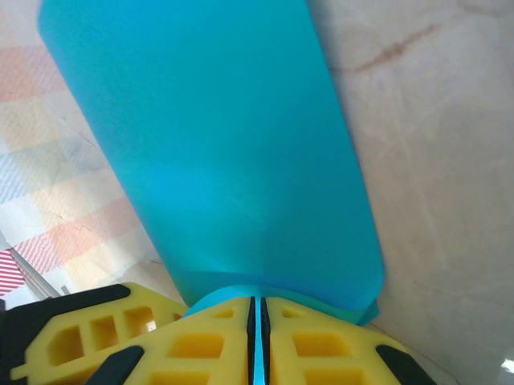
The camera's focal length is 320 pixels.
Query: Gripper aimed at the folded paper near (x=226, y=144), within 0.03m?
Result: no
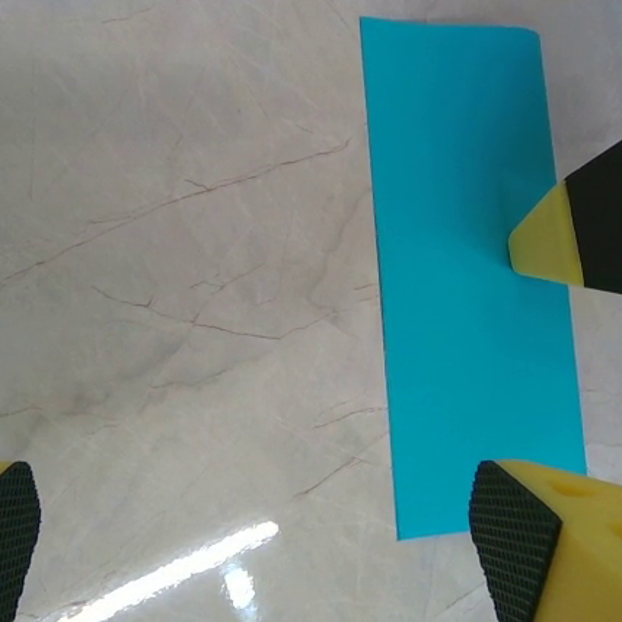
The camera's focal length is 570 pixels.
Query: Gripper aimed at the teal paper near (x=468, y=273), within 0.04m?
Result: no
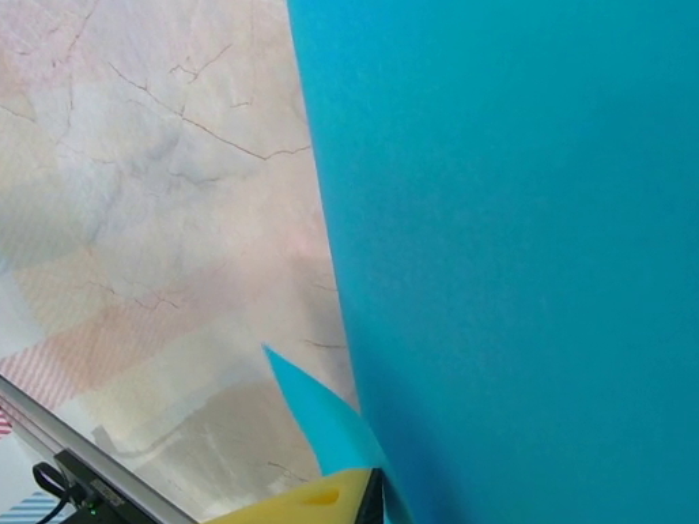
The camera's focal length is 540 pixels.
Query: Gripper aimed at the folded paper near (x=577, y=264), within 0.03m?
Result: no
